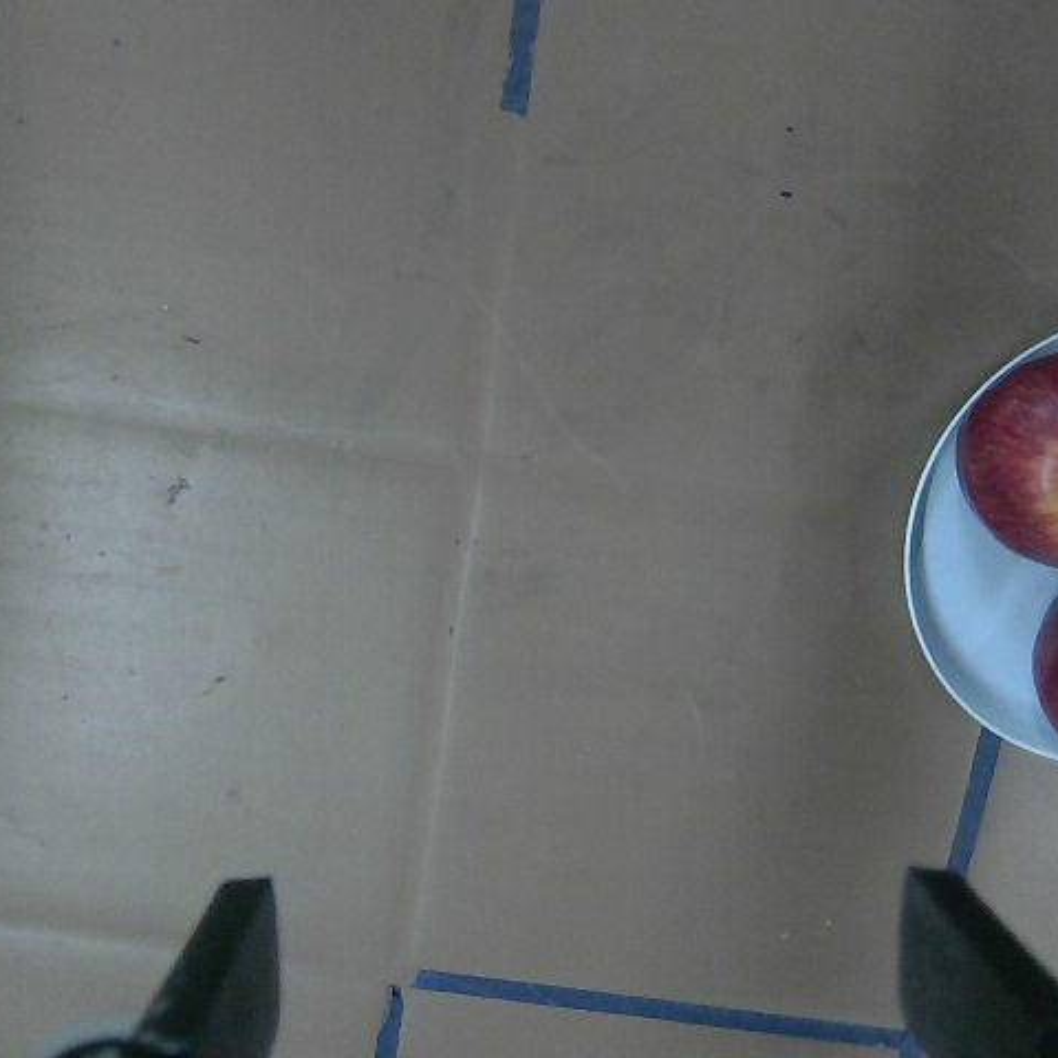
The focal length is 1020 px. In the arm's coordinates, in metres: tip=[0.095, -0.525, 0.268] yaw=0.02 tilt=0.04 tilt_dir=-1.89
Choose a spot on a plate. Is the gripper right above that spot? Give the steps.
Plate: pixel (979, 596)
Going straight down, the gripper lands at: (546, 586)
Error right in the image ~ 0.178 m
Error up in the image ~ -0.005 m
Image right, in the arm's axes = (cos(yaw), sin(yaw)) = (cos(0.02), sin(0.02)) = (1.000, 0.020)
Image up, in the arm's axes = (-sin(yaw), cos(yaw)) = (-0.020, 1.000)
Move = error right * image right + error up * image up = 0.178 * (1.000, 0.020) + (-0.005) * (-0.020, 1.000) = (0.178, -0.001) m
New position = tip + move = (0.095, -0.525) + (0.178, -0.001) = (0.273, -0.526) m
Length of the move = sqrt(0.178**2 + (-0.001)**2) = 0.178 m
Lined up (within 0.02 m)? 0.178 >= 0.02, so no
